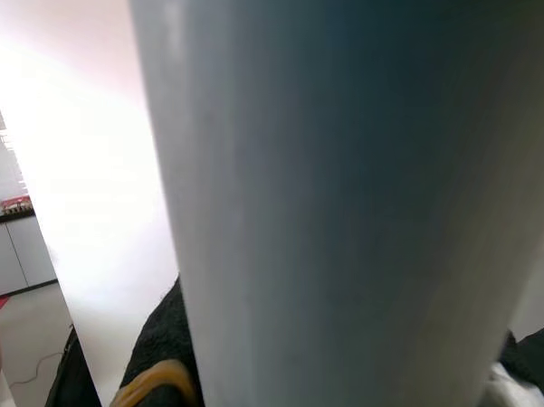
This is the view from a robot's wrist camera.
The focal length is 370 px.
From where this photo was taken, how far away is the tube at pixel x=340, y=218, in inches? Its depth is about 1.8 inches.
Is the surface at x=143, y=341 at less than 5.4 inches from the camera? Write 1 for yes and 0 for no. 1
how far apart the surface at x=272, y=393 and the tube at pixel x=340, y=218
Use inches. I get 1.4 inches.
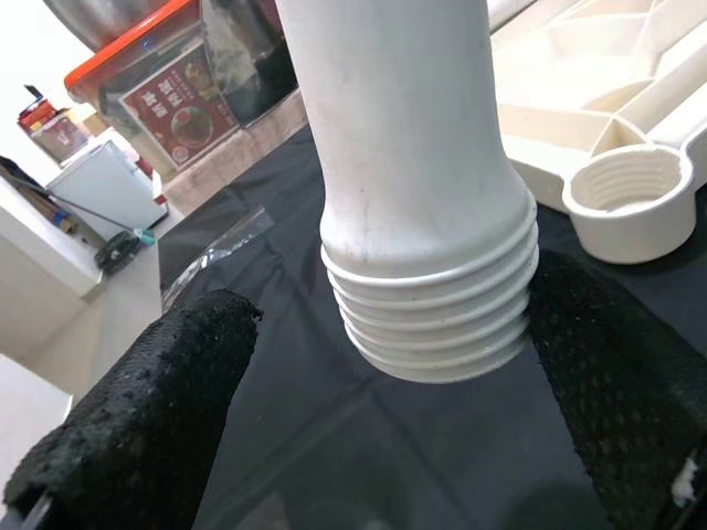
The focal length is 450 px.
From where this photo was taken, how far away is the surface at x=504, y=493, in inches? Its depth is about 7.5 inches.
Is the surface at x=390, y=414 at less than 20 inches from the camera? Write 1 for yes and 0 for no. 1
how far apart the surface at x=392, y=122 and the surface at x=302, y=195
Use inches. I get 18.7 inches.
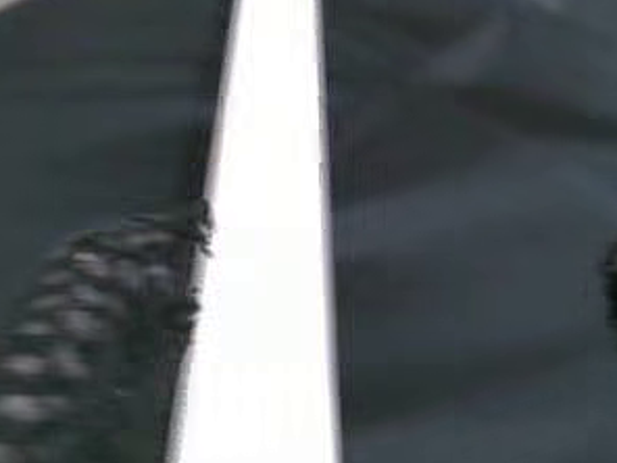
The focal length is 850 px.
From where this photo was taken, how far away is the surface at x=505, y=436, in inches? Its depth is about 8.4 inches.
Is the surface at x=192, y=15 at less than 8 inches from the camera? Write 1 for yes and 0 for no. 0
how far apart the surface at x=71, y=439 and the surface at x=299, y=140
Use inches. I get 7.4 inches.
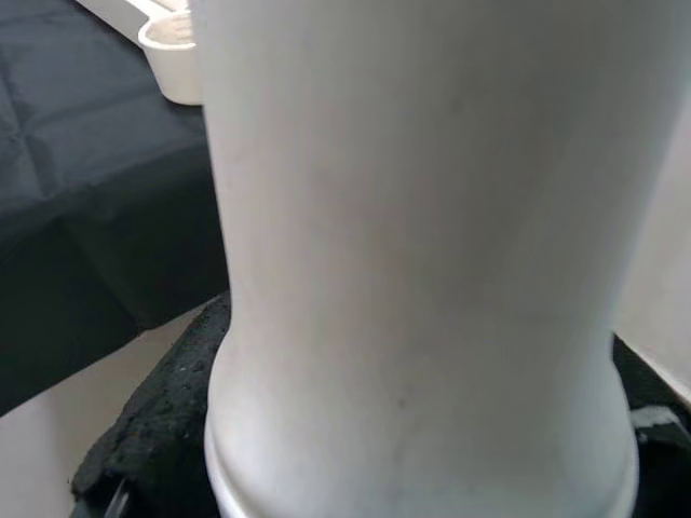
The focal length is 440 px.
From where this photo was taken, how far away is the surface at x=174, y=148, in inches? Its depth is about 10.1 inches.
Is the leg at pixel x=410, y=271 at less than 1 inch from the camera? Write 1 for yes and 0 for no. 0
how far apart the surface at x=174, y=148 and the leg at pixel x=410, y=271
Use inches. I get 9.5 inches.
